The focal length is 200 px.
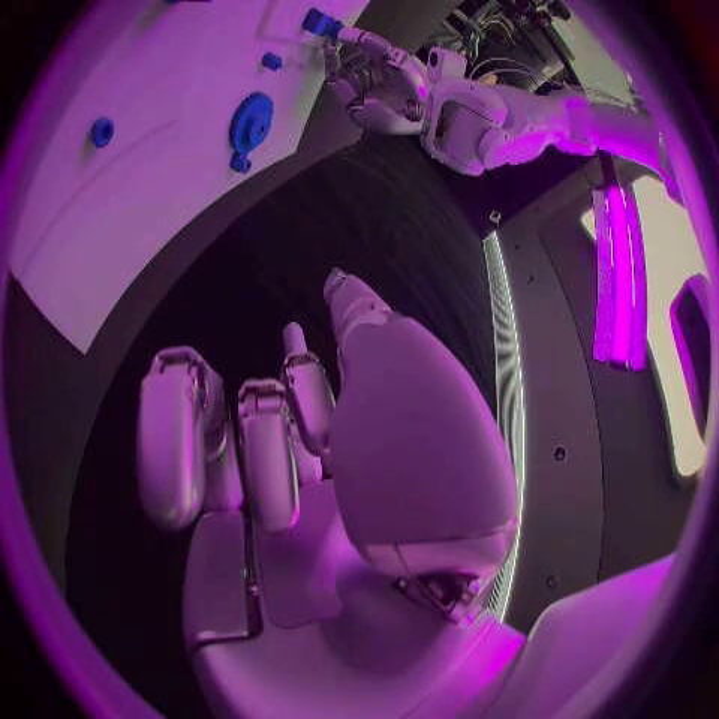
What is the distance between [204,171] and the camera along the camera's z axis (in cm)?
14.0

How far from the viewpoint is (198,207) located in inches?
6.54

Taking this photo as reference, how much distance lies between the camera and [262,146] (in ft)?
0.650
